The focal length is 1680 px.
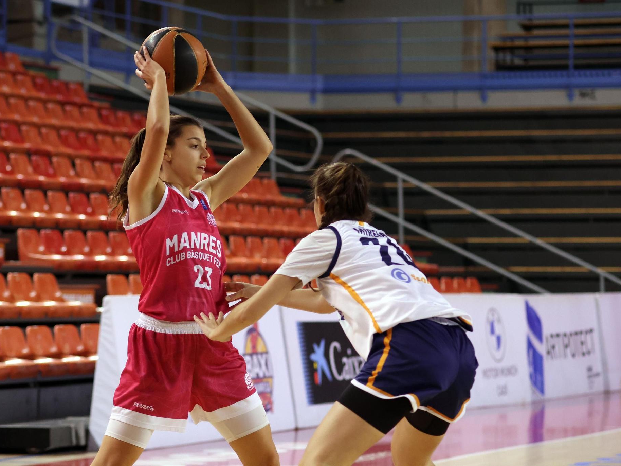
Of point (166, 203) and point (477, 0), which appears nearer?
point (166, 203)

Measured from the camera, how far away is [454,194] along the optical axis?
87.6 ft

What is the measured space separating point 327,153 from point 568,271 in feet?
16.1

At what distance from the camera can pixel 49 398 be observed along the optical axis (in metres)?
12.6

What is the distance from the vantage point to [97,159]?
20273 millimetres

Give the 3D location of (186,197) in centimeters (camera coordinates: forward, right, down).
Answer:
(592, -44, -13)

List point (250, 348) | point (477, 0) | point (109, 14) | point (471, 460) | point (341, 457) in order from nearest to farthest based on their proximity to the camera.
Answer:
point (341, 457) < point (471, 460) < point (250, 348) < point (109, 14) < point (477, 0)

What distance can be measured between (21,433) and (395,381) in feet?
20.5

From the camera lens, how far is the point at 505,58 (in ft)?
93.6

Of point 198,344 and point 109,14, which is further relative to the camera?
point 109,14

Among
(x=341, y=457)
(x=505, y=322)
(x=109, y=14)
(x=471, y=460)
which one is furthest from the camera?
(x=109, y=14)

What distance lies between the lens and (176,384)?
546 centimetres

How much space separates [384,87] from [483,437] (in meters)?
16.0

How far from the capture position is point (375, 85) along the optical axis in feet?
93.0

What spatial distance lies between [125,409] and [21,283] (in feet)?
28.5

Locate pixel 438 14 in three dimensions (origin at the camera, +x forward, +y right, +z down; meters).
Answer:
(32.46, 2.47, -4.21)

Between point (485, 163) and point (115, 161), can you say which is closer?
point (115, 161)

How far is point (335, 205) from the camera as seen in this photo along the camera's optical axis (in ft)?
18.5

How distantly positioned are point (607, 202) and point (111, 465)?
21.1m

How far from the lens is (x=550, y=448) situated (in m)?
11.8

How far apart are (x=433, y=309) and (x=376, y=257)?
0.90 ft

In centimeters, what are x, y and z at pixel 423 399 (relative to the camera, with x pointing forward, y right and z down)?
(517, 35, 51)

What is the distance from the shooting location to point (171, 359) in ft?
18.0
